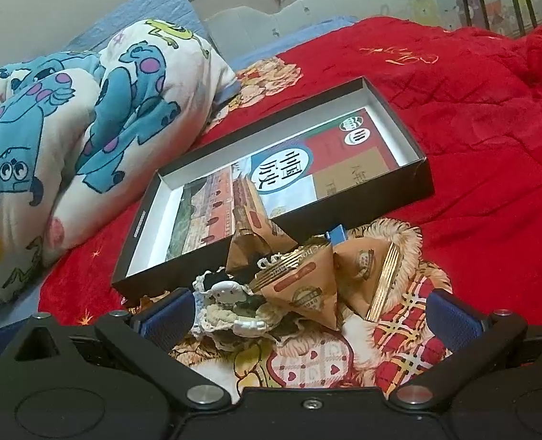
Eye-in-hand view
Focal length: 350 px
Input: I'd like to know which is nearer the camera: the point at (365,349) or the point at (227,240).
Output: point at (365,349)
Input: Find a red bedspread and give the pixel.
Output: (528,152)
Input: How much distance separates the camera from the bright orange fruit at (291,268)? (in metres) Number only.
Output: Not in view.
